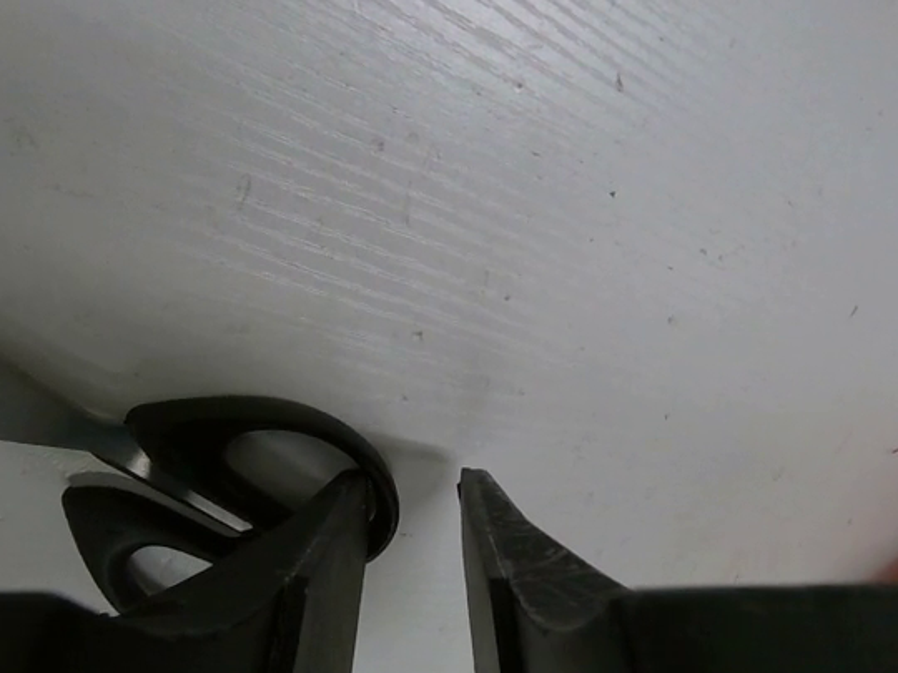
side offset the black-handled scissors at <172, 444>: left by 4.6 cm
